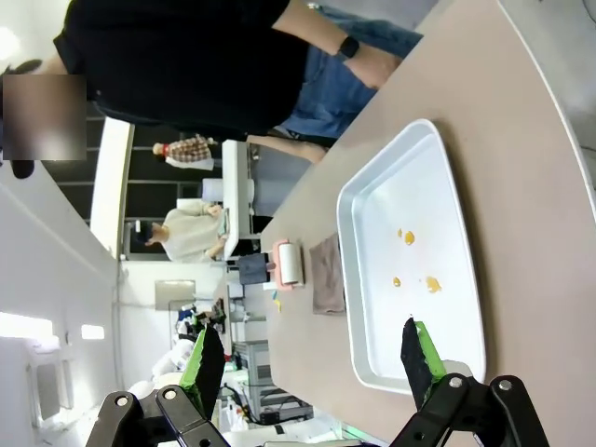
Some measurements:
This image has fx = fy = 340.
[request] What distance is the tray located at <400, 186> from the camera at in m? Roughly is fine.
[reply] ~0.5 meters
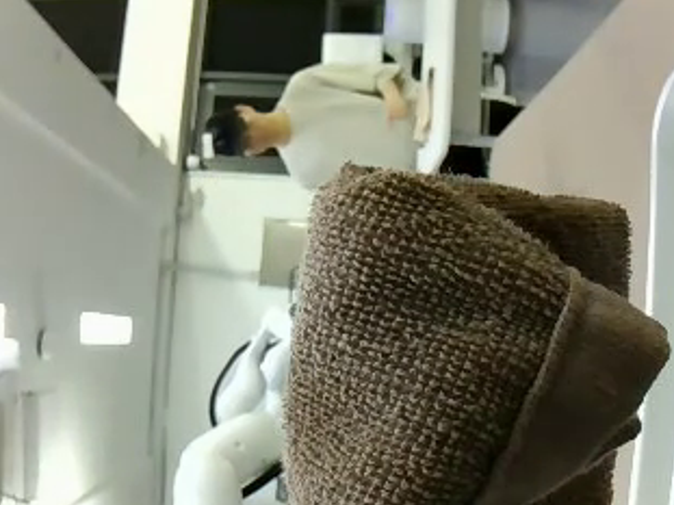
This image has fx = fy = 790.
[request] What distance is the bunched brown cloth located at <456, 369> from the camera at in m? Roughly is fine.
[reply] ~0.1 meters
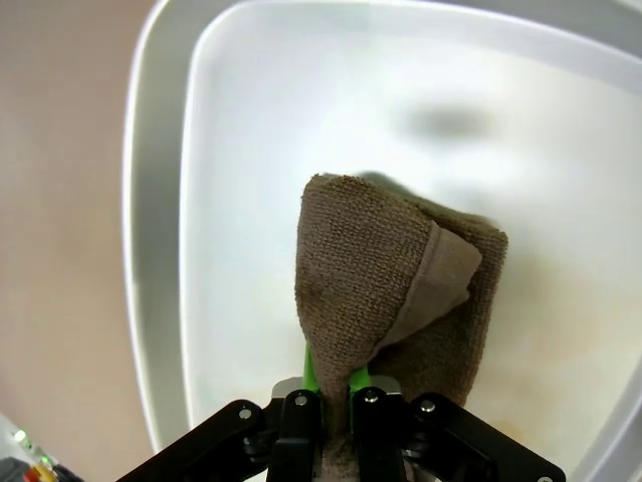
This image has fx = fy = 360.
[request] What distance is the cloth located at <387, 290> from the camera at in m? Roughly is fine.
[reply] ~0.1 meters
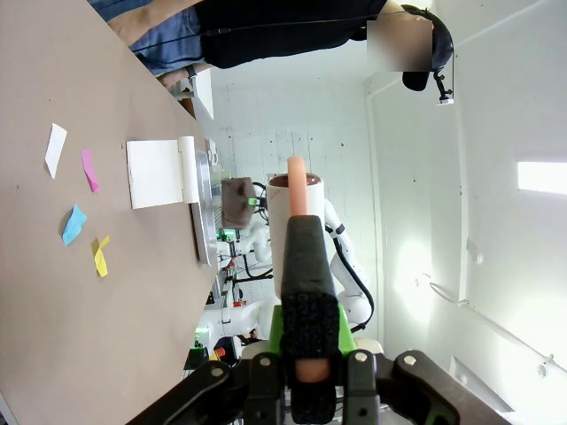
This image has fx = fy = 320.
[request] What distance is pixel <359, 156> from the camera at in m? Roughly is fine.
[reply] ~4.0 meters
